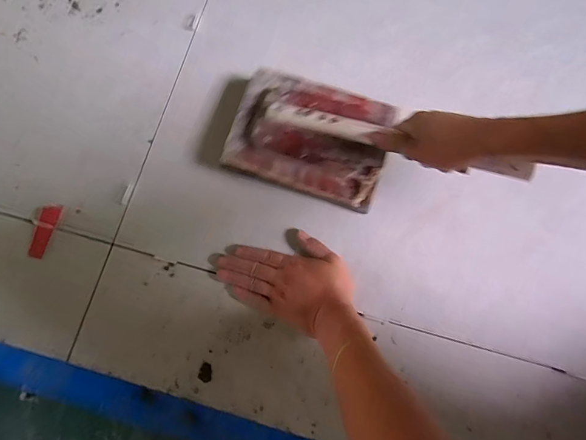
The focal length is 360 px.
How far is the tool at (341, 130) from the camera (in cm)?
48.9
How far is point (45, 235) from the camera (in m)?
0.504
